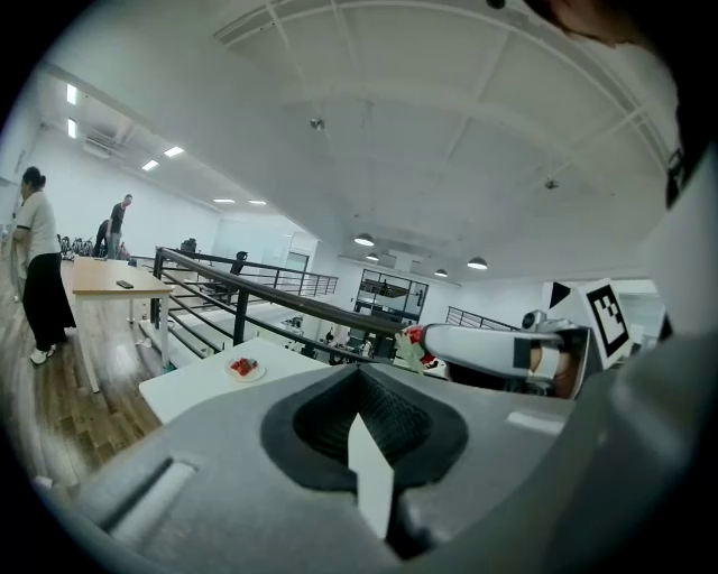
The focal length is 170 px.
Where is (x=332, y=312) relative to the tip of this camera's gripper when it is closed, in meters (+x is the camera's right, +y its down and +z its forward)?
(-0.141, 0.090, 0.744)

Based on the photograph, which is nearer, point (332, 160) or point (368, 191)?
point (332, 160)

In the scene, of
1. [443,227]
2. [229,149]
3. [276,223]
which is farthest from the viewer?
[276,223]

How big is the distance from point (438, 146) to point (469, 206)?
178.8 cm

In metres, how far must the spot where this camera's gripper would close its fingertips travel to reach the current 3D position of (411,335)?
0.037

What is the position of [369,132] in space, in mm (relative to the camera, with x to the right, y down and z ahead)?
(194, -2660, 2379)

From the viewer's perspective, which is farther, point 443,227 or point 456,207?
point 443,227

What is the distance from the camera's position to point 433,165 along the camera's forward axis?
2.743 m

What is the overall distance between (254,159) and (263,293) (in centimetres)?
245.3

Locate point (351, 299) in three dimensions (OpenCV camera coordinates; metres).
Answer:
(-0.326, 0.741, 7.997)

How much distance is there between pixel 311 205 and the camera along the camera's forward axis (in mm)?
3985

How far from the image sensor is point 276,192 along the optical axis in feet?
9.122

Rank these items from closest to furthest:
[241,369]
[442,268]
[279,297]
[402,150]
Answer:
[241,369] < [279,297] < [402,150] < [442,268]

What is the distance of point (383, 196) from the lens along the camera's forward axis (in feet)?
13.181

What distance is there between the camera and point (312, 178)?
11.332 feet

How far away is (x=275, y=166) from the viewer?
2.408 m

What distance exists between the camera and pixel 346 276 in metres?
8.023

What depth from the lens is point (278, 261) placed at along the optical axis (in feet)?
18.064

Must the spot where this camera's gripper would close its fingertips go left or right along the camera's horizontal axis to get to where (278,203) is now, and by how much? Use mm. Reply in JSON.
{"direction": "left", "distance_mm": 1589}

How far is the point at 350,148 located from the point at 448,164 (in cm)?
190.3

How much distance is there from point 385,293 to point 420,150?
20.239ft

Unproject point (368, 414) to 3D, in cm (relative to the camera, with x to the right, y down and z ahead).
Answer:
(0.6, 8.1, 9.0)

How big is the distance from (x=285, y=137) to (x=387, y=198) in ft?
8.994

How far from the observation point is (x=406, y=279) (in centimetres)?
787.9

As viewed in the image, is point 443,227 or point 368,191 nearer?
point 368,191

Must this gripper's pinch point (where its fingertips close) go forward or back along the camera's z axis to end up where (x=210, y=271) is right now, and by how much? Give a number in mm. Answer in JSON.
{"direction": "forward", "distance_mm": 880}

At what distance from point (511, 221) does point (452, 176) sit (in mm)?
2042
